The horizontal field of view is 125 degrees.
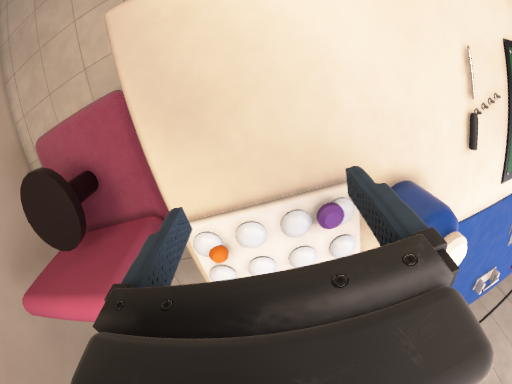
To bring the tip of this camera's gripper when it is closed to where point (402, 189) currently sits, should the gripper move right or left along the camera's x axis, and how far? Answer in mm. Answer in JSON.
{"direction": "right", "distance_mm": 244}

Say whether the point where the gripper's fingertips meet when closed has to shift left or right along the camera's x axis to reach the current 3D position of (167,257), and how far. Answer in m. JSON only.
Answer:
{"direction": "left", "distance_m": 0.055}

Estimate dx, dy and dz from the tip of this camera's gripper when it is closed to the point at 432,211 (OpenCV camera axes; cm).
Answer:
(25.1, 2.2, 11.9)

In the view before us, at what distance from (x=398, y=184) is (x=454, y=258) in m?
0.166

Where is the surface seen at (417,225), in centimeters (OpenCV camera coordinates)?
(6.4, 1.3, 7.7)

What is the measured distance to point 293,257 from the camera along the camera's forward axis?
390 millimetres

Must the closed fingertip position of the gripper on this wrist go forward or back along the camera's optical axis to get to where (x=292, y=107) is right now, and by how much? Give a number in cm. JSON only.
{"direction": "forward", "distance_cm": 16.1}

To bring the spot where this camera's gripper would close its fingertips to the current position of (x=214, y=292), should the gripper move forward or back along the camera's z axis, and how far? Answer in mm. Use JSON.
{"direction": "back", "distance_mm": 90}

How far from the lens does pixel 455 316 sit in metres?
0.032

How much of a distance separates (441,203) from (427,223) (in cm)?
4.8

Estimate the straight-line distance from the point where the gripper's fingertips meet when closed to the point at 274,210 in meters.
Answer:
0.210

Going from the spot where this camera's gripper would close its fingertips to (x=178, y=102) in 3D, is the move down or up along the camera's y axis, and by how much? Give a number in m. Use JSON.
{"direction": "up", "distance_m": 0.133}

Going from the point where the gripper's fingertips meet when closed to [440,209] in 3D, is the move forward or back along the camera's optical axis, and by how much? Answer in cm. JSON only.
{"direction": "forward", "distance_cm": 11.6}

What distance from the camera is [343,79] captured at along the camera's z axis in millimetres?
297

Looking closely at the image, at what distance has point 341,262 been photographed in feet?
0.198

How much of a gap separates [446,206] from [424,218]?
0.050 m

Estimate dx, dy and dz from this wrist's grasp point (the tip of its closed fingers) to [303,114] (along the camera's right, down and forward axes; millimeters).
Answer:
(63, -117, 165)

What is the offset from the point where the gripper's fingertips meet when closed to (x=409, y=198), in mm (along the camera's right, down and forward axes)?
(240, 5, 167)

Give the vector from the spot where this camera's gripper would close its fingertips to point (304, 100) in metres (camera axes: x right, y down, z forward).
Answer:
(0.063, -0.135, 0.157)

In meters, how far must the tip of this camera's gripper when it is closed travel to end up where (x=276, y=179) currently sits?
0.209
